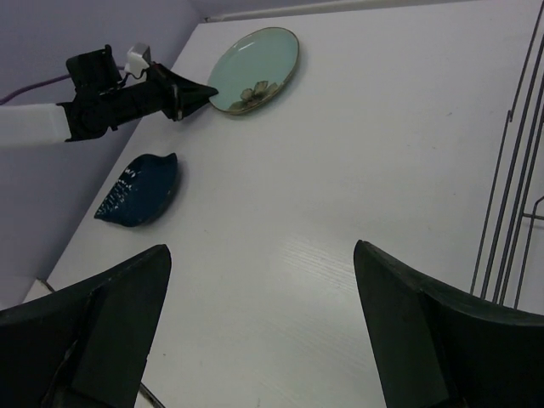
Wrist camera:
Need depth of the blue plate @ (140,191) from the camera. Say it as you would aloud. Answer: sixty-four centimetres
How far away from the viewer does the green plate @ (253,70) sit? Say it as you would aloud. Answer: sixty-four centimetres
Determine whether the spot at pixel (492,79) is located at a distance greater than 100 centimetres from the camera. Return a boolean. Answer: false
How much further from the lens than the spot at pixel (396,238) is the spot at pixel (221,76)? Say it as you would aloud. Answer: twenty-eight centimetres
